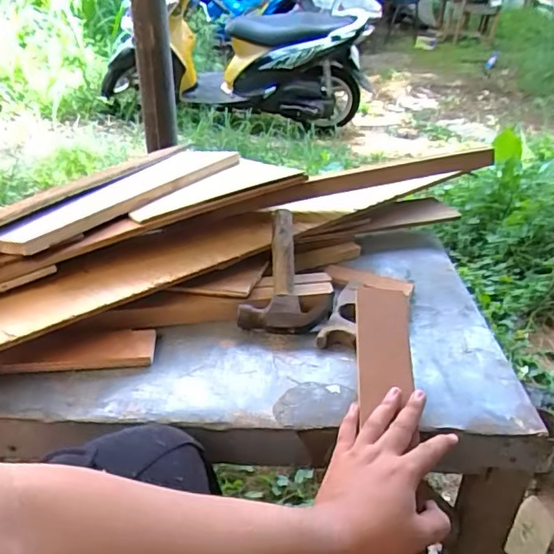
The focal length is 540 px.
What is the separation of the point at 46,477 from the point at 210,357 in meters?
0.345

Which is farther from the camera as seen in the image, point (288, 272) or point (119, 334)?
point (288, 272)

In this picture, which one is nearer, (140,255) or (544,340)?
(140,255)

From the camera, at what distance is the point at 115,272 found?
2.226 feet

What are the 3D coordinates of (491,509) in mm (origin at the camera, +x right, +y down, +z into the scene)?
(245, 267, 615)

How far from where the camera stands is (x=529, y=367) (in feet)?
4.806

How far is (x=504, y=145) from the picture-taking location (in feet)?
6.894

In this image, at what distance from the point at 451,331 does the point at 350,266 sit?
203 mm

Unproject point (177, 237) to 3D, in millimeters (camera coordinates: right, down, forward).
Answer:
(-142, -56, 780)

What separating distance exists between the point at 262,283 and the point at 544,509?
0.811 m

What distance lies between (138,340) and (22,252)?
0.540 ft

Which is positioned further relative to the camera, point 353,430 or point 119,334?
point 119,334

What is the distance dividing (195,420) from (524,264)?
1565 millimetres

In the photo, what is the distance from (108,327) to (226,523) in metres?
0.370

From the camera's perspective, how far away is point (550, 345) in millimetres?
1557

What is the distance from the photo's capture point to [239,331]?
709 millimetres

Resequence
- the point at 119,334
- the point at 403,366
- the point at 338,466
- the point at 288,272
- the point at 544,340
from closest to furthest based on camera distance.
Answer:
the point at 338,466 → the point at 403,366 → the point at 119,334 → the point at 288,272 → the point at 544,340

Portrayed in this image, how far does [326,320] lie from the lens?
713 millimetres

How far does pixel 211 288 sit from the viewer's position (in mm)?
719

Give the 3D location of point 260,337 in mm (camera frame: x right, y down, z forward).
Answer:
(-21, 78, 702)

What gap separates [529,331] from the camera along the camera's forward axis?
1592mm

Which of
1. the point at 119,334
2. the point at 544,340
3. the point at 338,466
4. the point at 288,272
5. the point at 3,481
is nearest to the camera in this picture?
the point at 3,481

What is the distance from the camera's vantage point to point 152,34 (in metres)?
1.238
